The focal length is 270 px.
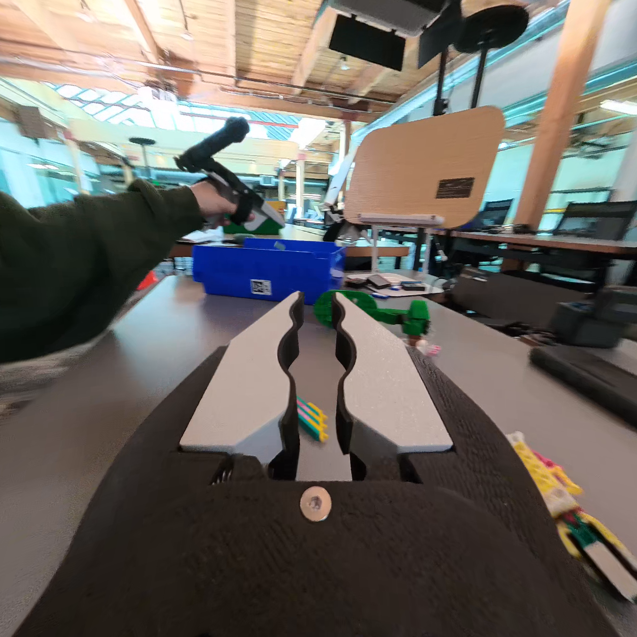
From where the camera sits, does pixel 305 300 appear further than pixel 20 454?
Yes

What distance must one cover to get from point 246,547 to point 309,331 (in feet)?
1.187

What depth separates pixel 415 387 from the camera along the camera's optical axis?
0.079 meters

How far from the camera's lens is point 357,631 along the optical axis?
0.037m

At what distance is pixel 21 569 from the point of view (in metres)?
0.130

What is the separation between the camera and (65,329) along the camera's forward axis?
338mm

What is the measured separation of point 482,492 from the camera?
2.17 inches

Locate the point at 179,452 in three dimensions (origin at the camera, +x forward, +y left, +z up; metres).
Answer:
(0.063, 0.033, -0.032)

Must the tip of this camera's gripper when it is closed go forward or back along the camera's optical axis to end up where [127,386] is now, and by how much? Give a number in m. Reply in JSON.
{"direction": "forward", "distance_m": 0.114}

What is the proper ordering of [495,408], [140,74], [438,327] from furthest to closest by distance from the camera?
[140,74] > [438,327] > [495,408]

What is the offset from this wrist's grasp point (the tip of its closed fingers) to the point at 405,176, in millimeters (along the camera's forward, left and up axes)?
(474, -204, 319)

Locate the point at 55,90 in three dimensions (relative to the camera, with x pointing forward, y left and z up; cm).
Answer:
(490.3, 481.8, 419.1)

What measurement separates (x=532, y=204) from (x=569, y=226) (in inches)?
16.36

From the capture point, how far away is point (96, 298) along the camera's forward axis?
349mm

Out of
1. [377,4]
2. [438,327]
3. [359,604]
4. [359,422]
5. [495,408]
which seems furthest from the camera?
[377,4]

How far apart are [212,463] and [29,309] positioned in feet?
1.244

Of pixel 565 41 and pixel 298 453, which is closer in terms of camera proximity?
pixel 298 453

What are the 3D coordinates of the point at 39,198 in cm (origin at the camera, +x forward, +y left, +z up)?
(486.3, 506.8, 217.6)

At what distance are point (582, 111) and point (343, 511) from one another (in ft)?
18.009

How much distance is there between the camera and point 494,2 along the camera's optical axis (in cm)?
301.7

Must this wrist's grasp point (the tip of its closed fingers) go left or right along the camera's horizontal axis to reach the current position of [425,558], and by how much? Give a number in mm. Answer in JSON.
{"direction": "right", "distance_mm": 18}

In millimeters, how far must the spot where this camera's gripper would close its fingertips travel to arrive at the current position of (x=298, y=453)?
122

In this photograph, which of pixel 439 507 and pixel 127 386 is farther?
pixel 127 386

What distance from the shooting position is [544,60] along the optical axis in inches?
131.78

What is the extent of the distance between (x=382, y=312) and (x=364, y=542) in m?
0.352

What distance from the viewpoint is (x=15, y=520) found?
150mm

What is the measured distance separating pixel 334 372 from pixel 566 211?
2.790m
